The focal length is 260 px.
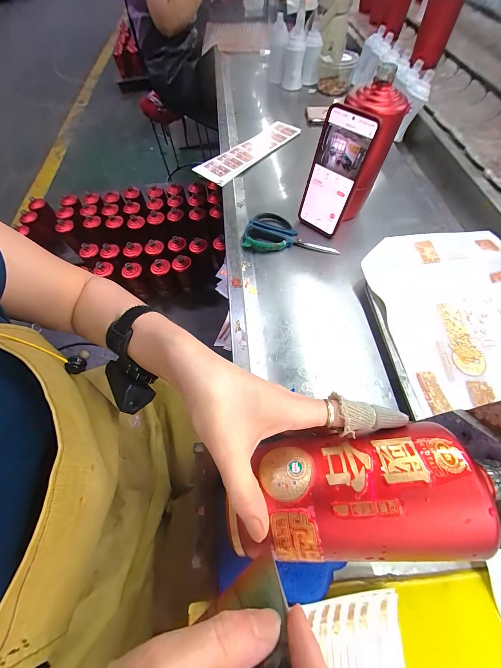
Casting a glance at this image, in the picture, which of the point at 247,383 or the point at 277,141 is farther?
the point at 277,141

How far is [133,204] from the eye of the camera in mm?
1211

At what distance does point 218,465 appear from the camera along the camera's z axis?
16.6 cm

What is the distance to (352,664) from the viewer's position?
0.717 ft

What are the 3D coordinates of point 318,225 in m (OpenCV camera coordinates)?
(0.122, -0.195, 0.462)

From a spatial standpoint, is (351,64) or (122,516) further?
(351,64)

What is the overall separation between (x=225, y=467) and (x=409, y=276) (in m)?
0.381

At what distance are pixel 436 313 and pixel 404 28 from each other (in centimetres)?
137.0

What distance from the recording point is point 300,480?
0.580ft

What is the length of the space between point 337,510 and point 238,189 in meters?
0.564

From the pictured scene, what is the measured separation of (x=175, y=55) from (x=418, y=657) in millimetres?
1718

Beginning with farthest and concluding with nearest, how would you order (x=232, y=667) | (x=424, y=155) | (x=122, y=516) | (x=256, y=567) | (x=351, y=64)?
(x=351, y=64), (x=424, y=155), (x=122, y=516), (x=256, y=567), (x=232, y=667)

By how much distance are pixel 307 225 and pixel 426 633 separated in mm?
528

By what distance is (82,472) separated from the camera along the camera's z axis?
15.8cm

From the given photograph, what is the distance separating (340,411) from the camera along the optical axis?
0.183m

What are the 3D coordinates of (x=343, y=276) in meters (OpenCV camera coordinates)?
(0.154, -0.094, 0.421)

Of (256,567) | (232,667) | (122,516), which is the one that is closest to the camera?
(232,667)

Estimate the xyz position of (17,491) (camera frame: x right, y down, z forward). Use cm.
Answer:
(-13.2, 8.9, 14.5)

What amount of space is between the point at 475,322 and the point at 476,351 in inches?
1.76

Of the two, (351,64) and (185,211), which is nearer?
(351,64)

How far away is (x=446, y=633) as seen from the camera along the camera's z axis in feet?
0.727

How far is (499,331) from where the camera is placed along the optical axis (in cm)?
35.9

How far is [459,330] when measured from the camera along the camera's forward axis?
0.361m
